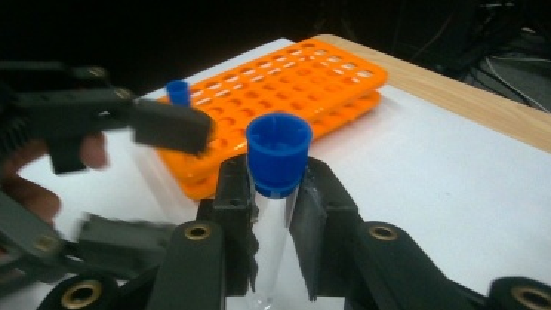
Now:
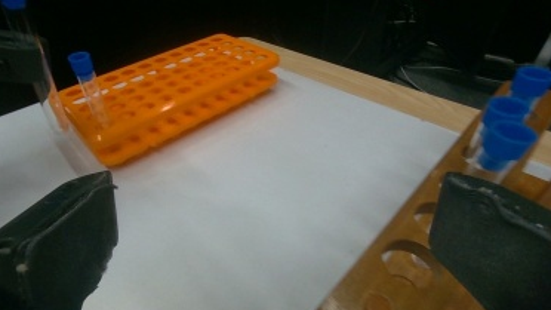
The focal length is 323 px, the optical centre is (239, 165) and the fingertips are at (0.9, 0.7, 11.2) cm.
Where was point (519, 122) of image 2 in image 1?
out of view
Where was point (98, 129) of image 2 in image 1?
[188, 163]
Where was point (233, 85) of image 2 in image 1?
[335, 108]
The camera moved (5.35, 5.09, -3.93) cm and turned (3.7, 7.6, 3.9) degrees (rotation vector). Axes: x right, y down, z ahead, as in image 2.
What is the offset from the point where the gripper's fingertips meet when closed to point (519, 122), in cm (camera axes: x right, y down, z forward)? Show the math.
Match in image 1: out of view, so can't triangulate
Depth ≈ 14.6 cm
Right of the camera ≈ 12.8 cm
Down from the camera ≈ -2.0 cm
From the fingertips = (right, down, depth) - fingertips = (12.8, -2.0, 14.6) - (0.9, 0.7, 11.2) = (11.9, -2.7, 3.4) cm
Would closing now pinch that exact spot? no
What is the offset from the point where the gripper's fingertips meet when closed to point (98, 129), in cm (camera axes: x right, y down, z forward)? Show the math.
Match in image 1: (188, 163)
Lens distortion: small
Without the rotation = (188, 163) rotated by (-3.7, -7.6, -3.9) degrees = (143, 189)
Parallax in y = 189 - 129 = 60 px
Pixels from centre = 189 - 165 = 24 px
Depth = (focal length · move down - pixels from centre · move ahead) / parallax = (323 · 5.09 - 24 · (-3.93)) / 60 = (1644.07 - (-94.32)) / 60 = 1738.39 / 60 = 29.0 cm
Right of the camera = (x - centre x) · depth / focal length = (98 - 239) · 29.0 / 323 = -12.7 cm
Down from the camera = (y - centre y) · depth / focal length = (129 - 165) · 29.0 / 323 = -3.2 cm
From the fingertips = (right, down, depth) - fingertips = (-12.7, -3.2, 29.0) - (0.9, 0.7, 11.2) = (-13.6, -3.9, 17.8) cm
Would closing now pinch that exact spot? no
